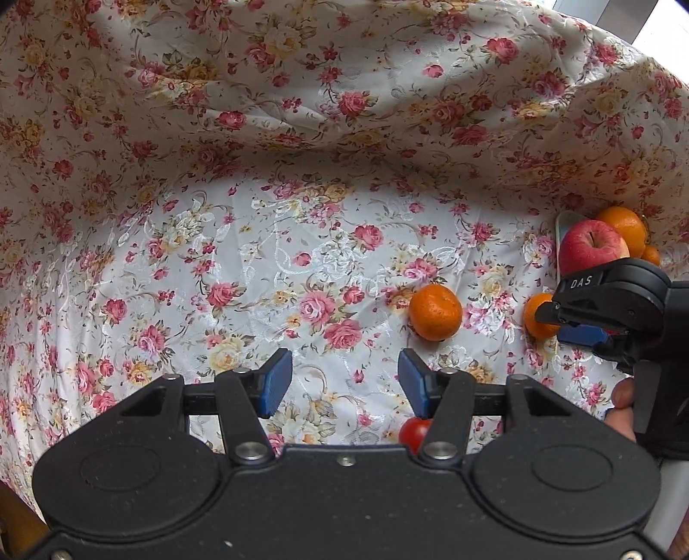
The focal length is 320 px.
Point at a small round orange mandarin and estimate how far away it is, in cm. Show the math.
Location: (434, 306)
Edge pixels: (420, 289), (450, 336)
Apparent size = √((450 − 420)² + (336 − 289)²) = 56 px
Physical size ≈ 4.2 cm
Distance = focal length × physical size / apparent size = 320 × 4.2 / 56 = 24.0 cm
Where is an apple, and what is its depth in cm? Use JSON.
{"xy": [589, 244], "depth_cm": 22.7}
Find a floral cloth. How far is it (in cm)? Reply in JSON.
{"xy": [226, 182], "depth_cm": 29.4}
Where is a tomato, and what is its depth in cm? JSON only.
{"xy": [412, 432], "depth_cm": 20.4}
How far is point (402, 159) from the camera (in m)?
0.299
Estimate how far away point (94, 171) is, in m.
0.267
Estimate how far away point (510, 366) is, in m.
0.246
